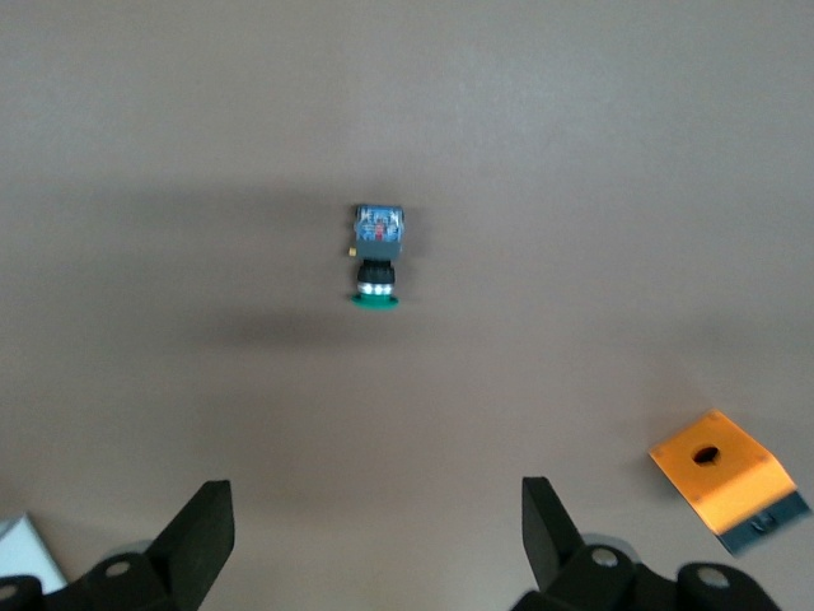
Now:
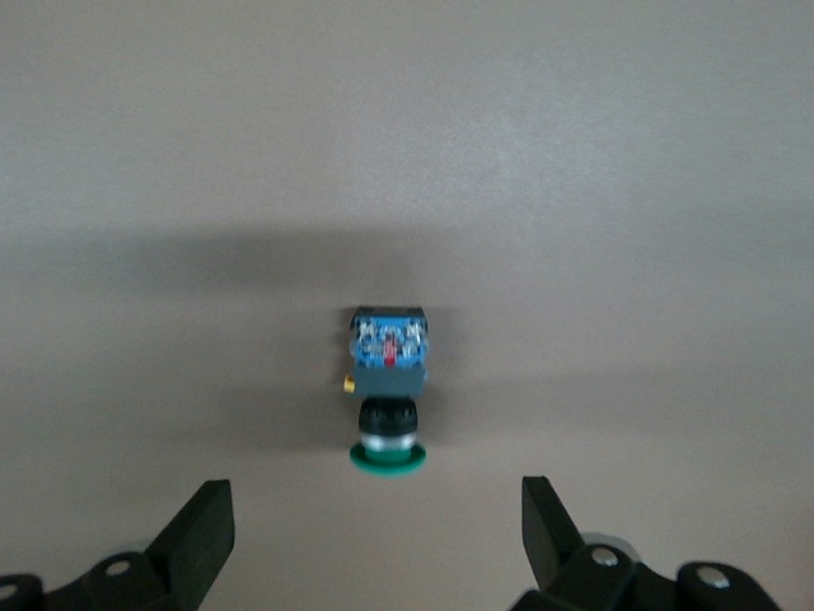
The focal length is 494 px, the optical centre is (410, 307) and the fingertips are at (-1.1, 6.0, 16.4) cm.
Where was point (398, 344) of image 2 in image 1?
[384, 226]
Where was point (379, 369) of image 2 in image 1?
[372, 241]
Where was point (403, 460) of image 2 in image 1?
[384, 301]
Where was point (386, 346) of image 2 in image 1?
[377, 227]
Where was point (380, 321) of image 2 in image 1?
[374, 210]
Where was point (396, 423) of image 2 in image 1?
[381, 275]
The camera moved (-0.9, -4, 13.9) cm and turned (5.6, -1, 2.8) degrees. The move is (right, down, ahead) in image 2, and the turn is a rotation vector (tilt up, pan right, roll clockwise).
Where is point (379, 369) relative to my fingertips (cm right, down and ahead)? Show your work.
Match in image 1: (372, 241)
Lens distortion: small
With the camera's turn undone = (372, 241) rotated by (-5.6, 1, -2.8) degrees = (379, 291)
Shift in y = 291 - 369 = -78 px
Pixels from centre = 291 - 307 = -16 px
Depth = (focal length * move down - pixels from centre * move ahead) / shift = (494 * (-4) - (-16) * 13.9) / (-78) = (-1976 - (-222.4)) / (-78) = -1753.6 / (-78) = 22.5 cm
Right of the camera = (x - centre x) * depth / focal length = (379 - 410) * 22.5 / 494 = -1.4 cm
Down from the camera = (y - centre y) * depth / focal length = (369 - 307) * 22.5 / 494 = 2.8 cm
Offset = (right, down, depth) - fingertips = (-1.4, 2.8, 22.5) - (-1.1, 6.0, 16.4) = (-0.3, -3.2, 6.1) cm
If I closed now, would that point be between the fingertips? no
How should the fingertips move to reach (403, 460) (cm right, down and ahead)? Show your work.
Match in image 1: (384, 301)
Lens distortion: small
With the camera's turn undone = (384, 301) rotated by (-5.6, 1, -2.8) degrees = (393, 350)
Shift in y = 350 - 460 = -110 px
Pixels from centre = 350 - 307 = 43 px
Depth = (focal length * move down - pixels from centre * move ahead) / shift = (494 * (-4) - 43 * 13.9) / (-110) = (-1976 - 597.7) / (-110) = -2573.7 / (-110) = 23.4 cm
Right of the camera = (x - centre x) * depth / focal length = (403 - 410) * 23.4 / 494 = -0.3 cm
Down from the camera = (y - centre y) * depth / focal length = (460 - 307) * 23.4 / 494 = 7.2 cm
Offset = (right, down, depth) - fingertips = (-0.3, 7.2, 23.4) - (-1.1, 6.0, 16.4) = (0.8, 1.2, 7.0) cm
If I closed now, would that point be between the fingertips? no
